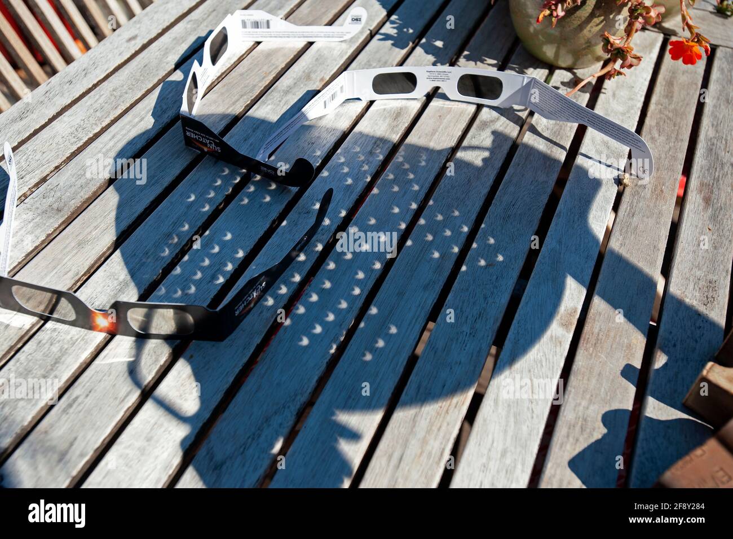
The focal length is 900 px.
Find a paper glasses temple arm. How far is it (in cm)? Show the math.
Pixel: (268, 275)
Edge pixels: (223, 326), (332, 190)
Size in the image = sqrt((332 - 223)**2 + (326 - 190)**2) = 174 px
Physical size ~ 10.0 cm
Distance from the camera = focal length * physical size / size in the image = 900 * 10.0 / 174 = 51.7 cm
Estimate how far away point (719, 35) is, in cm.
70.6
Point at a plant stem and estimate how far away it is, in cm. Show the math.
Pixel: (592, 77)
Edge pixels: (565, 95), (615, 61)
Size in the image = sqrt((615 - 565)**2 + (95 - 61)**2) = 60 px
Physical size ~ 4.3 cm
Distance from the camera = focal length * physical size / size in the image = 900 * 4.3 / 60 = 64.5 cm
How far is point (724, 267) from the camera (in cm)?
55.1
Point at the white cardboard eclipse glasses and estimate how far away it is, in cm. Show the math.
Pixel: (468, 92)
Edge pixels: (313, 98), (647, 145)
Size in the image = sqrt((647 - 313)**2 + (145 - 98)**2) = 337 px
Physical size ~ 23.8 cm
Distance from the camera = focal length * physical size / size in the image = 900 * 23.8 / 337 = 63.6 cm
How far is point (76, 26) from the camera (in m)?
0.716
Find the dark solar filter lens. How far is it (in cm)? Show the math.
Pixel: (160, 321)
Edge pixels: (127, 318), (194, 324)
Size in the image = sqrt((194 - 127)**2 + (324 - 318)**2) = 67 px
Physical size ~ 3.7 cm
Distance from the camera = focal length * physical size / size in the image = 900 * 3.7 / 67 = 49.7 cm
